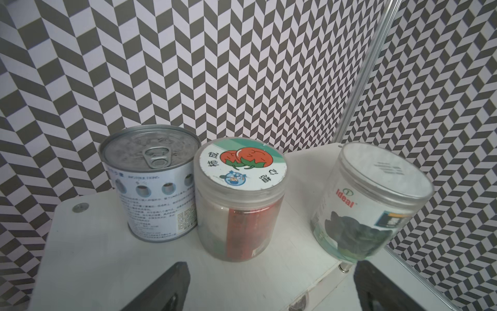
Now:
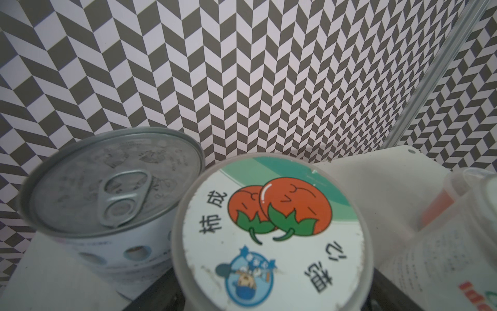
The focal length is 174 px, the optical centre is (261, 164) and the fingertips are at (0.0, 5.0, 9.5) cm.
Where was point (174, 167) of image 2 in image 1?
[183, 146]
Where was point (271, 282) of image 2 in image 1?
[244, 180]
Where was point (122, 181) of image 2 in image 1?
[154, 151]
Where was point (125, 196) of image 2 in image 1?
[160, 157]
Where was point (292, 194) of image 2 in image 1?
[252, 153]
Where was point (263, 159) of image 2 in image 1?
[236, 139]
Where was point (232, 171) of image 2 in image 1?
[219, 144]
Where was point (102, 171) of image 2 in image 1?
[139, 147]
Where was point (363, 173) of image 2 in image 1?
[307, 160]
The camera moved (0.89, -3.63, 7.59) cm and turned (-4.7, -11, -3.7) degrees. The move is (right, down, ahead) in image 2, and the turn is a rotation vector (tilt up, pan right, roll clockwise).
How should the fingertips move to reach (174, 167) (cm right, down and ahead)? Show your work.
In image 1: (183, 146)
Lens distortion: small
Corrected for the turn = (183, 146) rotated by (4.7, 11, 3.7) degrees = (221, 129)
Disparity in x = 221 − 174 = 47 px
Pixels from centre = 221 − 261 = -40 px
Depth = (focal length × move right − pixels from centre × move ahead) ÷ disparity = (174 × 0.89 − (-40) × 7.59) ÷ 47 = (154.86 − (-303.6)) ÷ 47 = 458.46 ÷ 47 = 9.8 cm
Right of the camera = (x − centre x) × depth ÷ focal length = (174 − 261) × 9.8 ÷ 174 = -4.9 cm
Down from the camera = (y − centre y) × depth ÷ focal length = (167 − 164) × 9.8 ÷ 174 = 0.2 cm
From the fingertips = (right, down, depth) − fingertips = (-4.9, 0.2, 9.8) − (0.0, 5.0, 9.5) = (-4.9, -4.8, 0.3) cm
Between the fingers? no
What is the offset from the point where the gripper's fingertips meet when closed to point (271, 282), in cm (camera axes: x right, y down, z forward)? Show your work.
In image 1: (244, 180)
Lens distortion: small
Corrected for the turn = (244, 180) rotated by (4.7, 11, 3.7) degrees = (277, 166)
Disparity in y = 166 − 282 = -116 px
Pixels from centre = 166 − 164 = 2 px
Depth = (focal length × move down − pixels from centre × move ahead) ÷ disparity = (174 × (-3.63) − 2 × 7.59) ÷ (-116) = (-631.62 − 15.18) ÷ (-116) = -646.8 ÷ (-116) = 5.6 cm
Right of the camera ≈ 0.3 cm
Down from the camera ≈ 3.5 cm
From the fingertips = (right, down, depth) − fingertips = (0.3, 3.5, 5.6) − (0.0, 5.0, 9.5) = (0.3, -1.5, -3.9) cm
Between the fingers? no
